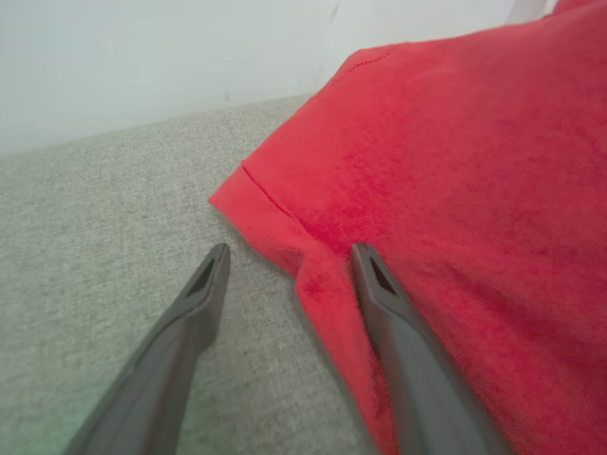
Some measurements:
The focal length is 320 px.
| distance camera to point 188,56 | 0.268 meters |
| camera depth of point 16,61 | 0.217 meters |
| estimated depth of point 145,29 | 0.241 meters |
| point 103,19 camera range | 0.225 meters |
